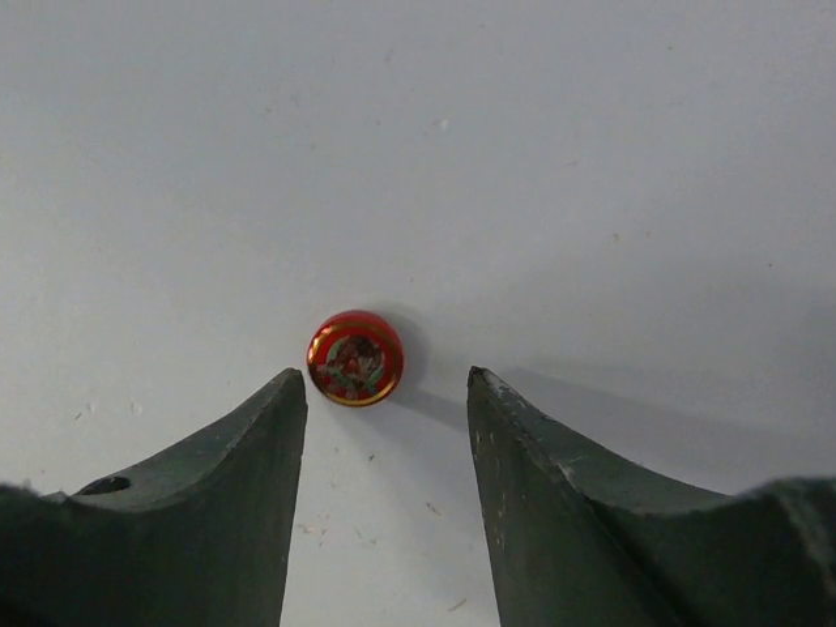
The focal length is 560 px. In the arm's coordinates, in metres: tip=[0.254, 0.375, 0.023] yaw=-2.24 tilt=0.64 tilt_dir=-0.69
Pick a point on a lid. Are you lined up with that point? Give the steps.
Lid: pixel (353, 355)
Spot straight below the gripper: (385, 379)
Error right in the picture ≈ -0.008 m
Error up in the picture ≈ 0.007 m
Picture right, in the arm's axes = (cos(yaw), sin(yaw)) = (cos(-2.24), sin(-2.24)) = (-0.620, -0.784)
Picture up, in the arm's axes = (-sin(yaw), cos(yaw)) = (0.784, -0.620)
Move = error right × picture right + error up × picture up = -0.008 × (-0.620, -0.784) + 0.007 × (0.784, -0.620) = (0.010, 0.002) m
Target = tip + move = (0.254, 0.375) + (0.010, 0.002) = (0.264, 0.377) m
Length of the move = √(0.010² + 0.002²) = 0.010 m
Lined up (within 0.02 m)? 0.010 < 0.02, so yes
